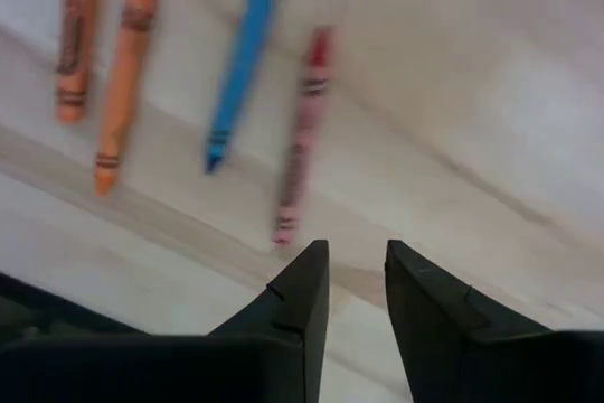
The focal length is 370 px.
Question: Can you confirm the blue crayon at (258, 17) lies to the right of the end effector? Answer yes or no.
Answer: no

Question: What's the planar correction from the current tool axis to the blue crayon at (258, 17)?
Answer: Move 3.5 cm left and 7.0 cm up.

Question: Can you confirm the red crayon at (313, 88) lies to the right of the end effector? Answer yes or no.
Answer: no

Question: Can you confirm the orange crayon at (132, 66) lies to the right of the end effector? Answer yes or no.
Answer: no

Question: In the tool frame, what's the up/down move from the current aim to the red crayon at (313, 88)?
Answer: Estimate: 4.6 cm up.

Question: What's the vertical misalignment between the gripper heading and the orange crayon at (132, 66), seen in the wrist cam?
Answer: A correction of 5.4 cm up.

